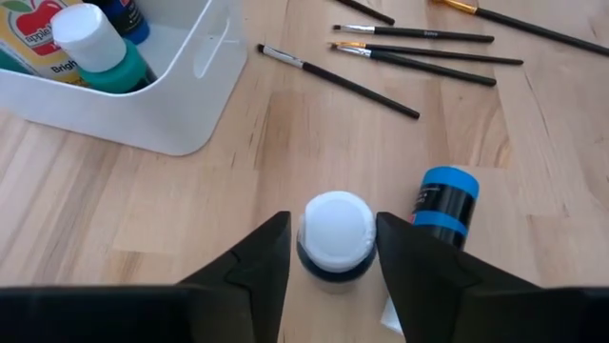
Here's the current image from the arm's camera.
The gap between the jaw tips and the blue bottle is about 97 mm.
Measured from the camera, the white cap is 101 mm away.
